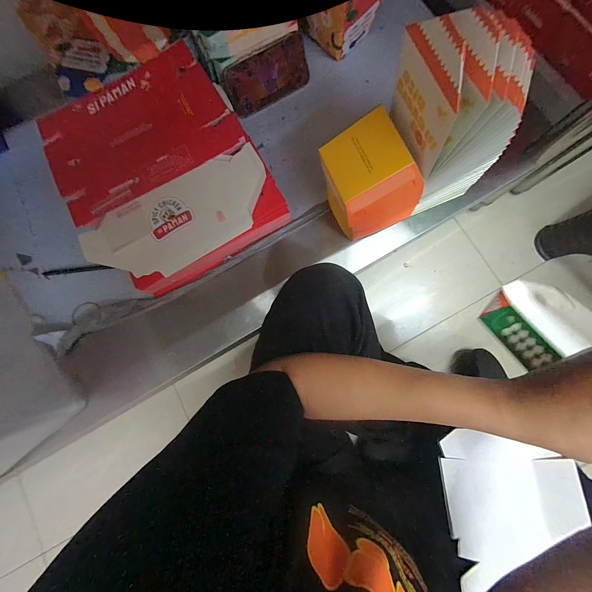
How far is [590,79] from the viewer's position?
438 millimetres

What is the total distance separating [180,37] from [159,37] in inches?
1.29

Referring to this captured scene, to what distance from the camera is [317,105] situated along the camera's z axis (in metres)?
0.487

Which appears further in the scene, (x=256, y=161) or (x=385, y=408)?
(x=256, y=161)

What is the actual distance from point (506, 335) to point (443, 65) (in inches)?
10.59

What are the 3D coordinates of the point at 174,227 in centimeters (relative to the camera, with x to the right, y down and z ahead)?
(-18.8, -10.6, 38.6)

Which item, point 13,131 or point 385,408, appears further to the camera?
point 13,131

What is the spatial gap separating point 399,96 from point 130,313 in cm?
51.6

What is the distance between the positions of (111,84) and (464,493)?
0.880 meters

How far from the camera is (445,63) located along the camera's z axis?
213 millimetres

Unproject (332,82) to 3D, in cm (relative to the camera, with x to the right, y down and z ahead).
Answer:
(7.1, -42.0, 49.1)

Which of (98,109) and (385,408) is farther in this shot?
(98,109)

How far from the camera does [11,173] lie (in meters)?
0.528

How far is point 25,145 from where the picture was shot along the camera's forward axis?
0.558 metres

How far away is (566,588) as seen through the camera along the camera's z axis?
0.233 meters

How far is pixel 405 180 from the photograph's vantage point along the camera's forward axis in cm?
30.5

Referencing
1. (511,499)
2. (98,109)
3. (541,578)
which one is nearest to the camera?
(541,578)

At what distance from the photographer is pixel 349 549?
22.4 centimetres

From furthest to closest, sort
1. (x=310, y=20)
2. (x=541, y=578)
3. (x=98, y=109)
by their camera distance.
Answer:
1. (x=310, y=20)
2. (x=98, y=109)
3. (x=541, y=578)

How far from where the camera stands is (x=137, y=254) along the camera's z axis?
0.379 metres

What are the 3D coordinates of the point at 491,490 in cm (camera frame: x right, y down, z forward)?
(29.8, 29.7, 37.9)

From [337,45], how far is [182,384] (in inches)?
29.69

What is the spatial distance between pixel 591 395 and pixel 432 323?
0.432 metres
